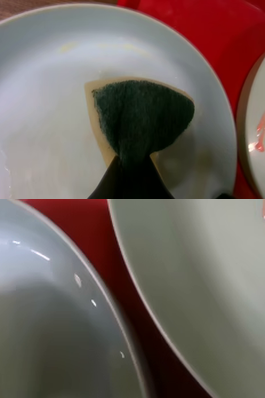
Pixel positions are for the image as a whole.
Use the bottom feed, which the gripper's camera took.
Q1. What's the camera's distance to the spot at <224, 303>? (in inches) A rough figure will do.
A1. 4 in.

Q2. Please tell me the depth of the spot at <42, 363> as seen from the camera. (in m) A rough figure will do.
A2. 0.13 m.

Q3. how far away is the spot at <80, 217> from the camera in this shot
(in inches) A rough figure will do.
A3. 5 in.

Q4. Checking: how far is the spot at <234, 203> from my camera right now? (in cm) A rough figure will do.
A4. 10 cm.

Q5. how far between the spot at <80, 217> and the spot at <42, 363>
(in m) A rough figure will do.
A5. 0.05 m.

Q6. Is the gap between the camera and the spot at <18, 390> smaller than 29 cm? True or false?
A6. True.

